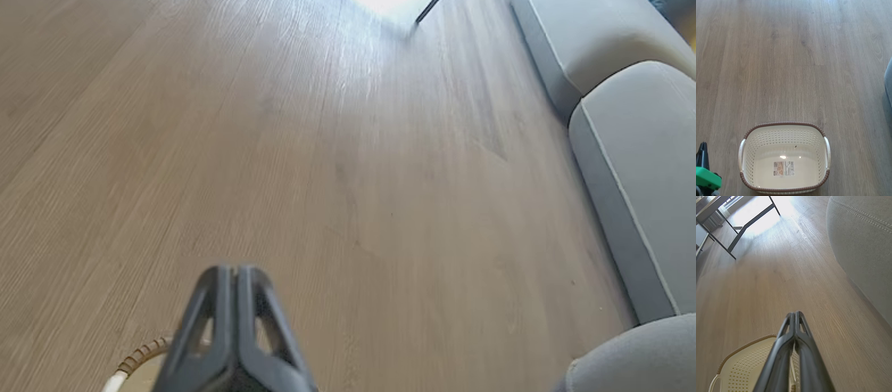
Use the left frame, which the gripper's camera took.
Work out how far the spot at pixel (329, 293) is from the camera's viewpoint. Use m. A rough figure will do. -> I'd estimate 0.78 m.
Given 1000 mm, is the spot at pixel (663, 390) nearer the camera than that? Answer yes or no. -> yes
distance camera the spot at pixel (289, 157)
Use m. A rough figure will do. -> Looks like 0.92 m.
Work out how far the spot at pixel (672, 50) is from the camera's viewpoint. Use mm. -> 1802 mm or so.
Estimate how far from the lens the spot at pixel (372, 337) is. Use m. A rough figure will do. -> 0.78 m.
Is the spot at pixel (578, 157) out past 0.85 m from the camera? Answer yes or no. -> yes
